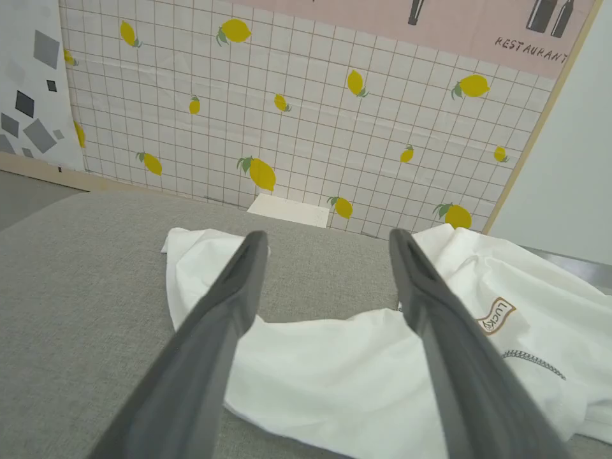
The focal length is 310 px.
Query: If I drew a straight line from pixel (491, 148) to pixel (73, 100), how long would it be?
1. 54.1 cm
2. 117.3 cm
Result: 2.
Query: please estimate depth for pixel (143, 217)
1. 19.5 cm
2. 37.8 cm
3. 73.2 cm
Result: 2.
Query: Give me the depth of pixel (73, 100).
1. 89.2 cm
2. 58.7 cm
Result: 1.
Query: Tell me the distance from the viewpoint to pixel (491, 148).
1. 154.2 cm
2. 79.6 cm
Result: 2.
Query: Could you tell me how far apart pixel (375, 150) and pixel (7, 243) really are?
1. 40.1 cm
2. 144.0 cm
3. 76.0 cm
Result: 3.
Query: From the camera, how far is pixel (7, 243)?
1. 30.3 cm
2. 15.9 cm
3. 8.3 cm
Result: 1.
